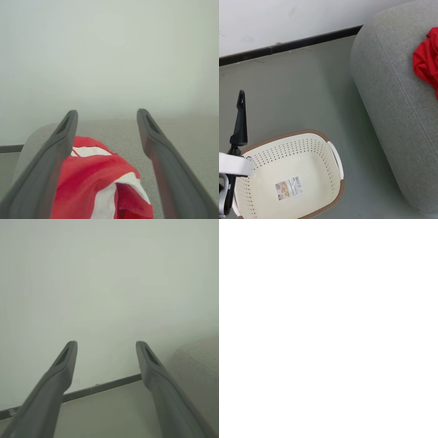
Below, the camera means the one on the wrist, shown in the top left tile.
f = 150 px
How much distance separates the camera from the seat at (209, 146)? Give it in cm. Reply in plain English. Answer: It's about 46.0 cm away.
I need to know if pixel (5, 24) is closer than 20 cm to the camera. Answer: nope
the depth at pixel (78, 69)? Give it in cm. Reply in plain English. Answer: Roughly 64.7 cm from the viewpoint.
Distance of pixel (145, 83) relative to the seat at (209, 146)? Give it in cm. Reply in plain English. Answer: Straight line: 39.4 cm.
